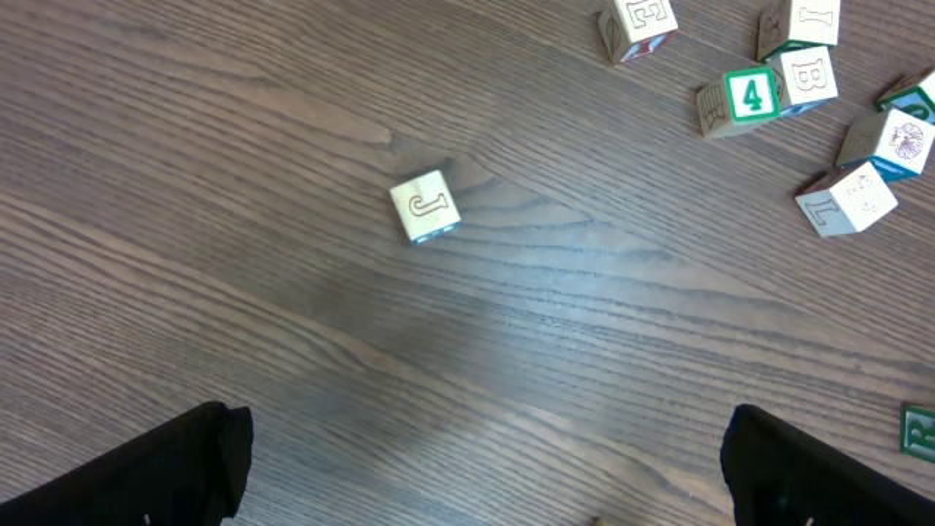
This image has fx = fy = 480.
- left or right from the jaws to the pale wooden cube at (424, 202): left
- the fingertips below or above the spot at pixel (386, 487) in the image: above
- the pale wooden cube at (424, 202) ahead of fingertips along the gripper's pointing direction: 0.17 metres
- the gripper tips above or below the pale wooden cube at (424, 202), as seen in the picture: below
